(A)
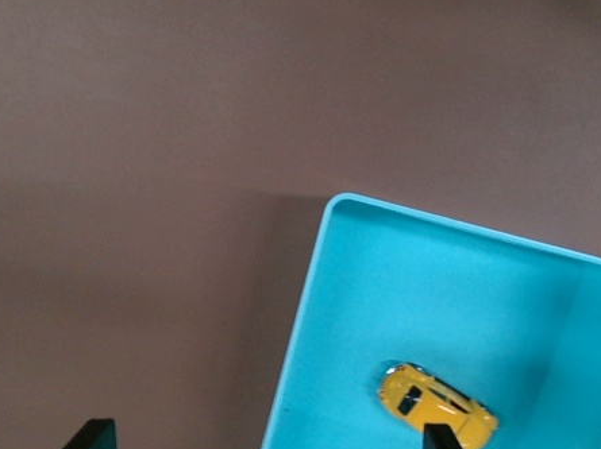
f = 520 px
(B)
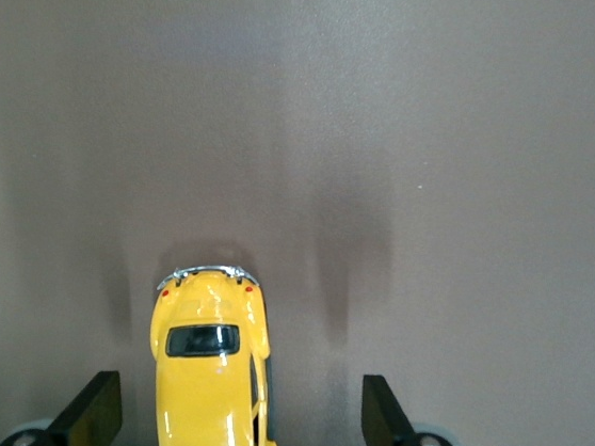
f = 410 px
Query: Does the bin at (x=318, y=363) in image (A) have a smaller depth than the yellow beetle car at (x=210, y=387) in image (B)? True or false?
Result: false
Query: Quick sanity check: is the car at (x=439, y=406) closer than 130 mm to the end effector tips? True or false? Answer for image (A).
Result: false
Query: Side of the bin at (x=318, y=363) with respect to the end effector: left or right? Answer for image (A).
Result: right
